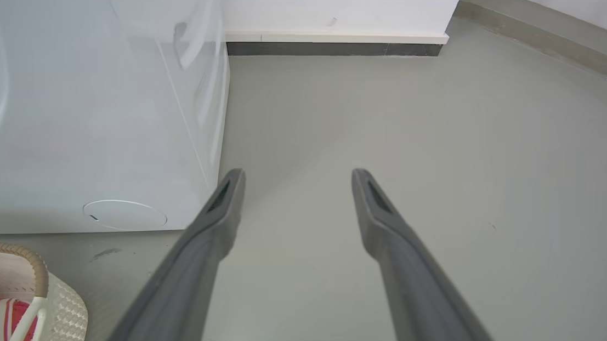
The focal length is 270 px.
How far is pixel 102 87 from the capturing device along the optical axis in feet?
0.711

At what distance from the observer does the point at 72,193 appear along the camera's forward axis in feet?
1.104

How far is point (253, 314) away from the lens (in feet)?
1.372

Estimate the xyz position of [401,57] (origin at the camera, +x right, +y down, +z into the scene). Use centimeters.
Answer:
(32.4, -37.5, 88.6)

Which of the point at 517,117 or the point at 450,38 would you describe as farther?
the point at 450,38

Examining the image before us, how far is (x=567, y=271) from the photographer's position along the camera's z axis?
0.487 m

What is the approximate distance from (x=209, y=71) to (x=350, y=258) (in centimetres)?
42.7

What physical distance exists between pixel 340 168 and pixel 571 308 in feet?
1.523

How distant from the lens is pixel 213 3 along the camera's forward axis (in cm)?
53.7

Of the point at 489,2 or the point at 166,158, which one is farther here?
the point at 489,2

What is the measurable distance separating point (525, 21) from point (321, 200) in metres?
1.092

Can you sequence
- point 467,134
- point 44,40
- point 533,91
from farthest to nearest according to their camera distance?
point 533,91 > point 467,134 > point 44,40

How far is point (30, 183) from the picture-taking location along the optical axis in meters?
0.309

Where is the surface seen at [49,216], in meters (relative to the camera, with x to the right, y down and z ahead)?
(-0.379, 0.070, 0.379)

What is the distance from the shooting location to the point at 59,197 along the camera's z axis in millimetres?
341

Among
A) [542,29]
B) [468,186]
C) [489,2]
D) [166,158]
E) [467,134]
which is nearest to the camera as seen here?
[166,158]

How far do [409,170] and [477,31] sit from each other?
81.5cm

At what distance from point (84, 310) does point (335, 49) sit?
0.868 meters

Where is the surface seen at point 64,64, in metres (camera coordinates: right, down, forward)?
(-0.187, -0.083, 0.196)

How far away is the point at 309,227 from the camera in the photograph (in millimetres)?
510

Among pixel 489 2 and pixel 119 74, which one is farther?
pixel 489 2

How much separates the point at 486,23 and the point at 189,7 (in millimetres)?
1185

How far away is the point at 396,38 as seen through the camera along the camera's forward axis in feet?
2.715
